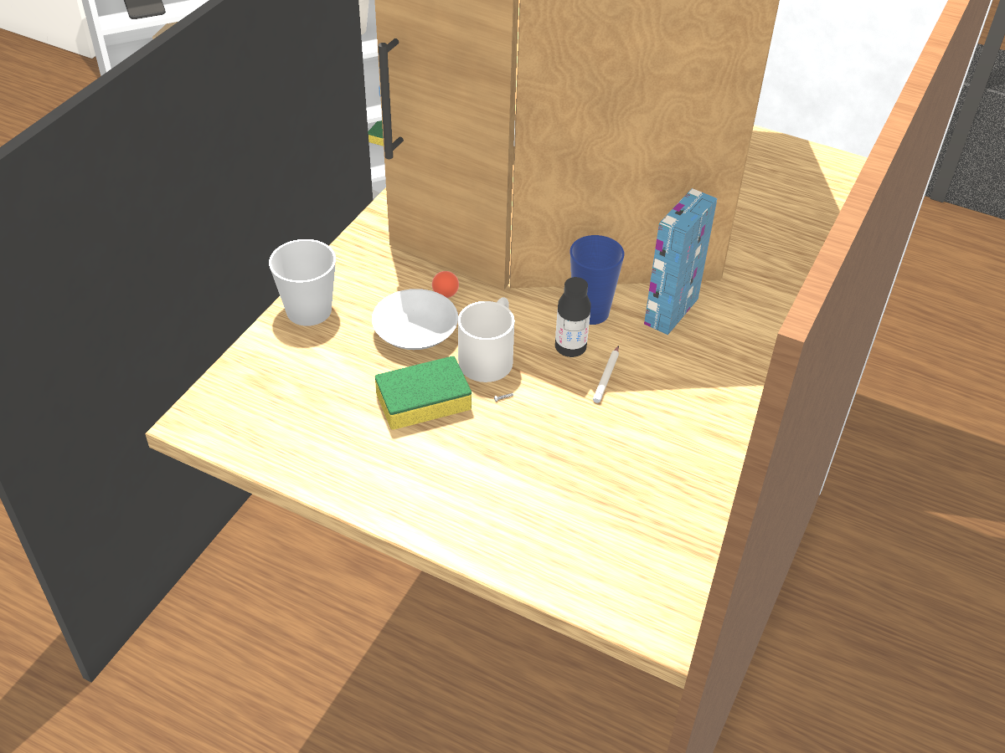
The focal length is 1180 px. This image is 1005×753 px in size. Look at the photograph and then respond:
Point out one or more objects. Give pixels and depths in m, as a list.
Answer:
- mug (486, 351): 1.493 m
- ball (445, 284): 1.617 m

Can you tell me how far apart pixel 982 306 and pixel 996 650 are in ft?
3.35

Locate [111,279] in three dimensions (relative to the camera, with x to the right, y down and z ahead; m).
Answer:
(-0.607, -0.152, 1.827)

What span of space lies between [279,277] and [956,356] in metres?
1.91

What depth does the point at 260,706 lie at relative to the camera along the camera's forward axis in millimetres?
2158

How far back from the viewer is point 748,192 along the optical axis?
1.83 metres

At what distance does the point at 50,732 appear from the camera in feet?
6.93

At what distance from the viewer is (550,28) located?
1373 millimetres

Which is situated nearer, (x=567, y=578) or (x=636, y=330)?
(x=567, y=578)

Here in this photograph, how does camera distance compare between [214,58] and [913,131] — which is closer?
[913,131]

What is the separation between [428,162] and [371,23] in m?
1.38

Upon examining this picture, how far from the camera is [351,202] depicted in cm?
244.6

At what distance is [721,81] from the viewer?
144.5cm

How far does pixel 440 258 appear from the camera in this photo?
1.68m

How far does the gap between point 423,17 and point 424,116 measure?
0.14 metres

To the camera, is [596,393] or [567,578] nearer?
[567,578]

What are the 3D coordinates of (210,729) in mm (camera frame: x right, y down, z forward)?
(-527, 638, 2125)

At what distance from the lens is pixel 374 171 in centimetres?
298.8
